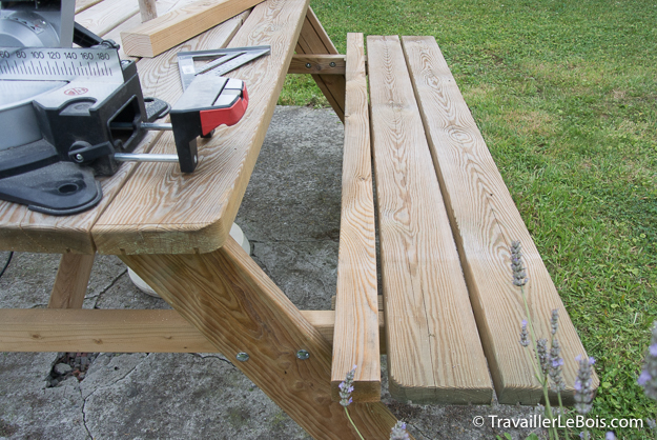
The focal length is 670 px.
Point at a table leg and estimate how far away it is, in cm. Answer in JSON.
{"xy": [319, 47], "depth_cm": 305.4}
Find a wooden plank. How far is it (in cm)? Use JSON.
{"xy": [417, 251], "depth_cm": 143.6}
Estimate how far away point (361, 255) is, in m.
1.439
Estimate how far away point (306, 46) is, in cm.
306.2
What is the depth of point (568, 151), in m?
3.137
